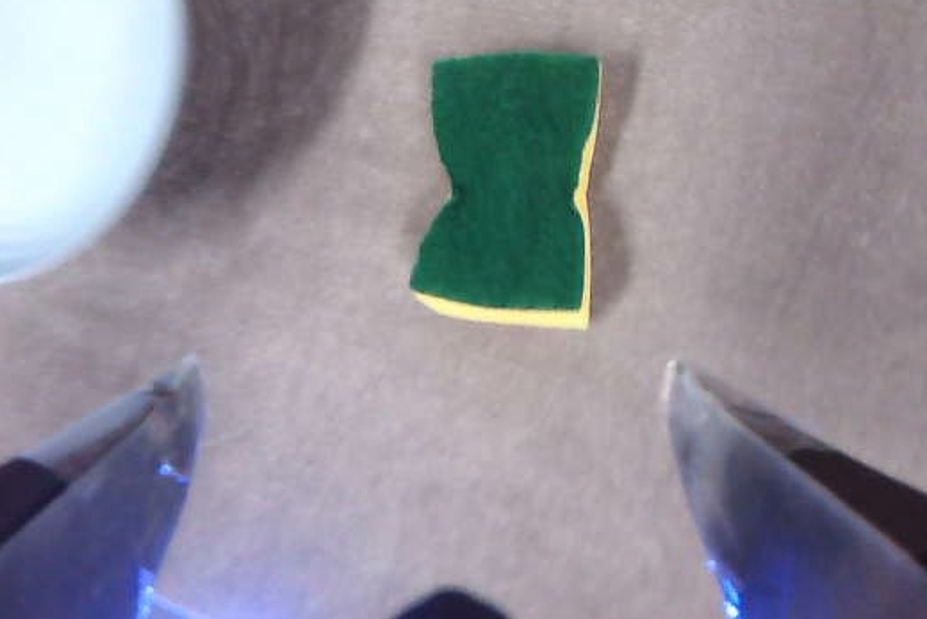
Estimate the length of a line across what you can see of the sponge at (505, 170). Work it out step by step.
True span ≈ 10.4 cm
Endpoints: (498, 322), (512, 51)
Span in the image = √((512 - 498)² + (322 - 51)²) = 271 px
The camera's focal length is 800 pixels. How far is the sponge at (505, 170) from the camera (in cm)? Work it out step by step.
Depth = focal length · true span / span in the image = 800 · 10.4 / 271 = 30.7 cm
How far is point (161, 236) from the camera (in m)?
0.388
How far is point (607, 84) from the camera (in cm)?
33.1
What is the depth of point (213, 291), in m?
0.373
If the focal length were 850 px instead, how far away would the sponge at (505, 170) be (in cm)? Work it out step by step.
Depth = focal length · true span / span in the image = 850 · 10.4 / 271 = 32.6 cm
